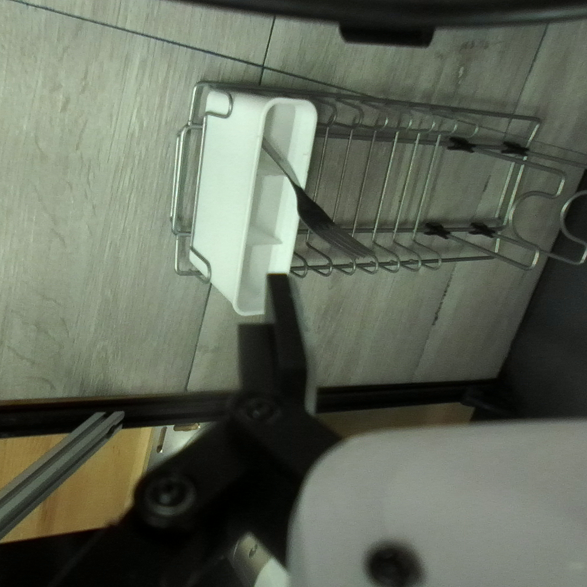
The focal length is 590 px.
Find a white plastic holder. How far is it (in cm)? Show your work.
Position in the image: (247, 212)
Endpoints: (241, 314), (262, 95)
Size in the image = √((262 - 241)² + (314 - 95)²) = 220 px
True size ≈ 15.3 cm
Depth = focal length × true size / size in the image = 590 × 15.3 / 220 = 41.0 cm
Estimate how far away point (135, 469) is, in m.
0.59
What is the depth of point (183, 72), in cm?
44.9
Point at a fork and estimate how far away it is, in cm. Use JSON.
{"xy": [315, 217], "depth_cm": 40.2}
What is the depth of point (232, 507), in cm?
10.4
